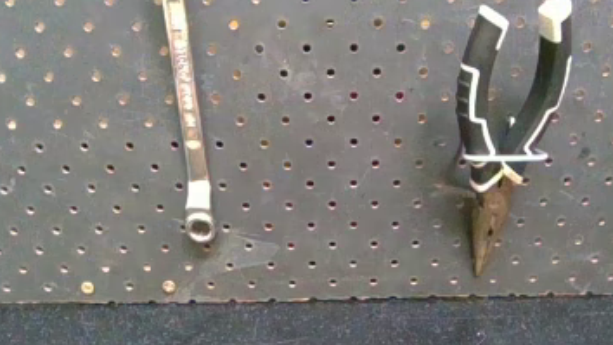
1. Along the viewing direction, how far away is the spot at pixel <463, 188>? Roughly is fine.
Approximately 336 millimeters.
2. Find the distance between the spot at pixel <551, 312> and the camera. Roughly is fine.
Approximately 339 millimeters.
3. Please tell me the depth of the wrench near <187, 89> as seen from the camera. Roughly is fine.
Approximately 314 millimeters.
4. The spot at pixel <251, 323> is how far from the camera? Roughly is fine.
Approximately 343 millimeters.
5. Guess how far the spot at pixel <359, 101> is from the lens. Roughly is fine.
Approximately 323 millimeters.
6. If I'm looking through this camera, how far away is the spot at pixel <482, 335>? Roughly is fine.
Approximately 323 millimeters.
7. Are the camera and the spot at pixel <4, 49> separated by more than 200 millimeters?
Yes.
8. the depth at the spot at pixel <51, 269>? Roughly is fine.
Approximately 358 millimeters.
